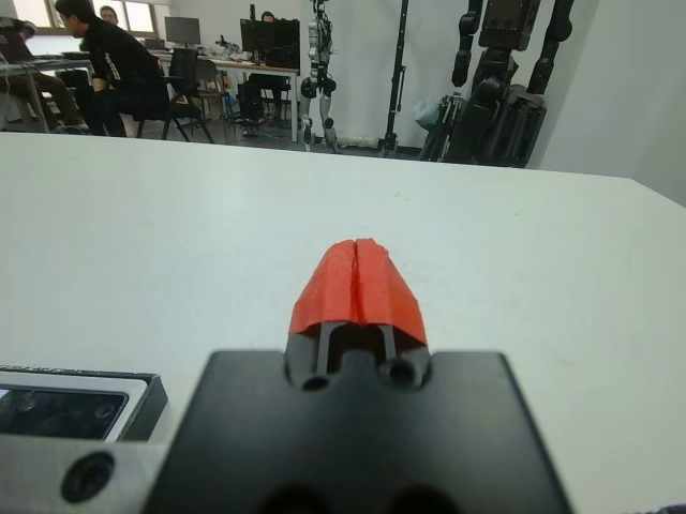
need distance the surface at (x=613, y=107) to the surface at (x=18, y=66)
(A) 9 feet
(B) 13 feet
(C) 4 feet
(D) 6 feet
(B) 13 feet
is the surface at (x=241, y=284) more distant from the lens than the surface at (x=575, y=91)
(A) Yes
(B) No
(B) No
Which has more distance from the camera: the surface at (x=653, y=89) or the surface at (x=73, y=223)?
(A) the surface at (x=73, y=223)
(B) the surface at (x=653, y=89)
(B) the surface at (x=653, y=89)
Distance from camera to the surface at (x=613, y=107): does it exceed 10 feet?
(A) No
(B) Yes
(A) No
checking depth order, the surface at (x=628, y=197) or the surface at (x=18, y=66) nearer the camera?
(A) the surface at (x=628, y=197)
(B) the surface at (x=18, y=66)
(A) the surface at (x=628, y=197)
